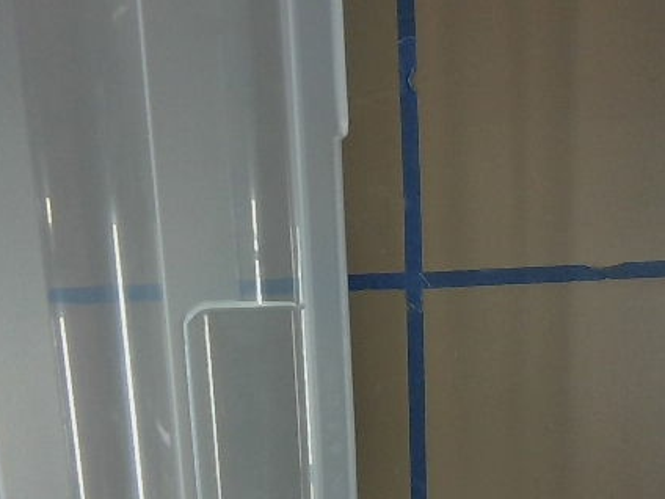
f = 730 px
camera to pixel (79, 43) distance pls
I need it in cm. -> 40.5 cm.
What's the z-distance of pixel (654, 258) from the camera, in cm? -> 42.7 cm.
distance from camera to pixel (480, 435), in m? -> 0.441 m.
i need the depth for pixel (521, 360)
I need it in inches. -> 17.1 in.
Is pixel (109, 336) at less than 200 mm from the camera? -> No.
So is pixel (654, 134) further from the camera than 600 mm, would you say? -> No.
